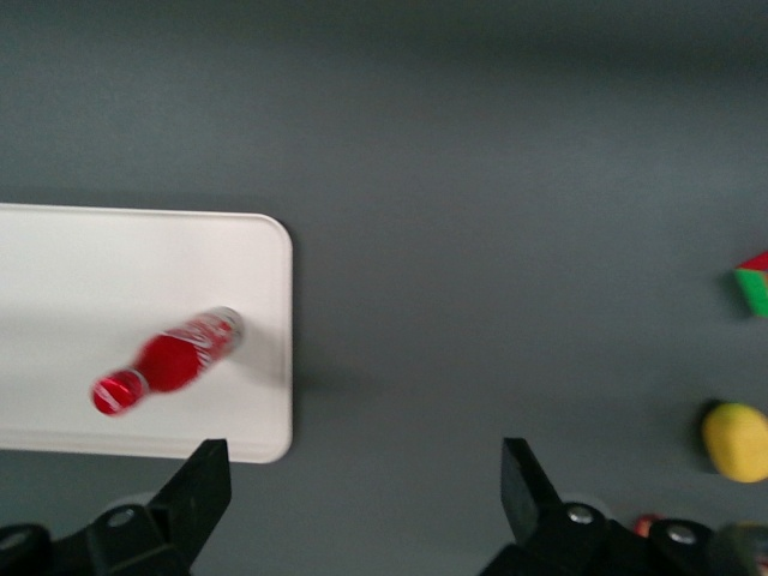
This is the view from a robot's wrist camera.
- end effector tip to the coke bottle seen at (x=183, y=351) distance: 26.6 centimeters
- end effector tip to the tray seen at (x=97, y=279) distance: 45.0 centimeters
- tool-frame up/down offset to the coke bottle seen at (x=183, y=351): down by 2.4 centimeters
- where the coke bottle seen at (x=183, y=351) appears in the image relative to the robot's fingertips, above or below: above
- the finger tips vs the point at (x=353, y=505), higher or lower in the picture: higher
